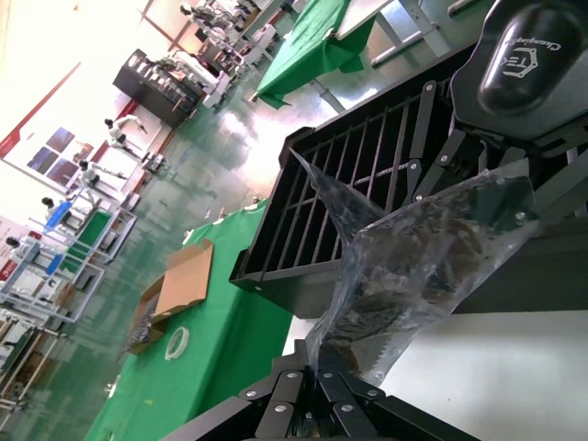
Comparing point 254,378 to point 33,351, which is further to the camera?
point 33,351

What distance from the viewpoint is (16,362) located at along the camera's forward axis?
5205mm

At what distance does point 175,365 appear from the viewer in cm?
95.4

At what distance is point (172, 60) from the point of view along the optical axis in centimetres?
645.7

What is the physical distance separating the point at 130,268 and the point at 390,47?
4422 millimetres

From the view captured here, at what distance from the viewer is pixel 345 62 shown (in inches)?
63.54

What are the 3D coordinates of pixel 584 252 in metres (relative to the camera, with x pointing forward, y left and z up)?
(0.274, -0.226, -0.026)

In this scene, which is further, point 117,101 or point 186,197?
point 117,101

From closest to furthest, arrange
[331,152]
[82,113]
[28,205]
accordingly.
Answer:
[331,152] → [28,205] → [82,113]

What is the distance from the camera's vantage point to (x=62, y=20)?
6.905 metres

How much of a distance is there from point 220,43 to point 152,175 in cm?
321.6

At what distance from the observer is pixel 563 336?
35.8cm

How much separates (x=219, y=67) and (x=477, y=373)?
6853 millimetres

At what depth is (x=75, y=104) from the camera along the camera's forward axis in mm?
7022

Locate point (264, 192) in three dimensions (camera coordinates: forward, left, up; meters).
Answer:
(3.199, 0.242, 0.233)

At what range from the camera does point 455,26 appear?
2204 mm

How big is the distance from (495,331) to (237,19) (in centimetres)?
561.6

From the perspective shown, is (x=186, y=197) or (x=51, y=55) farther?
(x=51, y=55)

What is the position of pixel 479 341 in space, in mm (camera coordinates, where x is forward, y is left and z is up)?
(414, -217, -142)

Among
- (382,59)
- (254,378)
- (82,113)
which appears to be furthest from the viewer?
(82,113)

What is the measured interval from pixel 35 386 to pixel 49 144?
13.782 feet

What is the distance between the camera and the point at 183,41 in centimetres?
736.9

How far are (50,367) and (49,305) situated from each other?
37.06 inches
